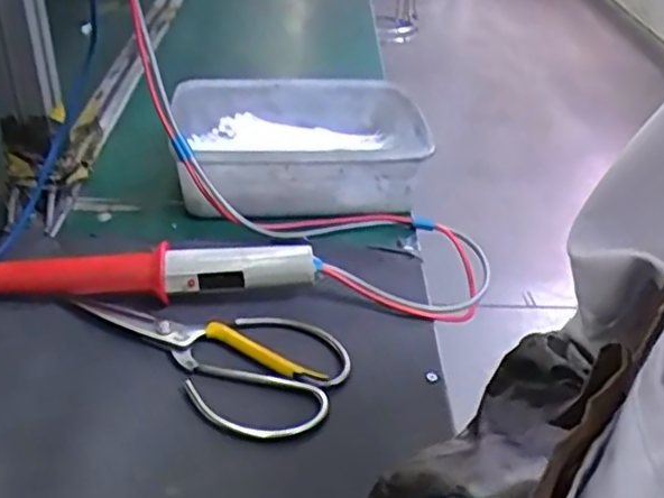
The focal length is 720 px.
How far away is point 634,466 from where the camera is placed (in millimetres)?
204

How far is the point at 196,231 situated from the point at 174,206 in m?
0.065

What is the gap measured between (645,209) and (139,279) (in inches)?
13.91

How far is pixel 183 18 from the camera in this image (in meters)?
1.178

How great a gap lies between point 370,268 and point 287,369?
0.140 meters

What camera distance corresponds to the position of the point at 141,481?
397 mm

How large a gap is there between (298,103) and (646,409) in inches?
21.65

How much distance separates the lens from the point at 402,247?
59.9cm

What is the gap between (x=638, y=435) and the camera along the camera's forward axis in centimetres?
20.6

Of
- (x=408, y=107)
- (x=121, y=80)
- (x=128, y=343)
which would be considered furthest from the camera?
(x=121, y=80)

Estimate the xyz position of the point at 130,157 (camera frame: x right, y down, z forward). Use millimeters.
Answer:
(-208, -94, 740)

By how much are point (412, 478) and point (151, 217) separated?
0.392 metres

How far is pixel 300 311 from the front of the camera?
51.1 cm

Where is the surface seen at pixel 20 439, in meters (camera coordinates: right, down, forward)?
(-0.180, 0.110, 0.415)

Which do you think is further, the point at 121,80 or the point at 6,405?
the point at 121,80

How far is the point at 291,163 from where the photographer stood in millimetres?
585

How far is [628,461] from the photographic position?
207 mm

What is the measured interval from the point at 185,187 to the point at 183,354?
6.98 inches

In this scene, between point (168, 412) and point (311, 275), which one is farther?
point (311, 275)

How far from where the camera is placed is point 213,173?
1.895ft

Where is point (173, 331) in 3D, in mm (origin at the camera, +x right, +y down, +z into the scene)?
(-107, 55, 482)

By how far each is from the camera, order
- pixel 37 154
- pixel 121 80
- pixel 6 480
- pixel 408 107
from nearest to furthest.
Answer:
pixel 6 480, pixel 37 154, pixel 408 107, pixel 121 80

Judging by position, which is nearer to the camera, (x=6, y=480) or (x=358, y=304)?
(x=6, y=480)
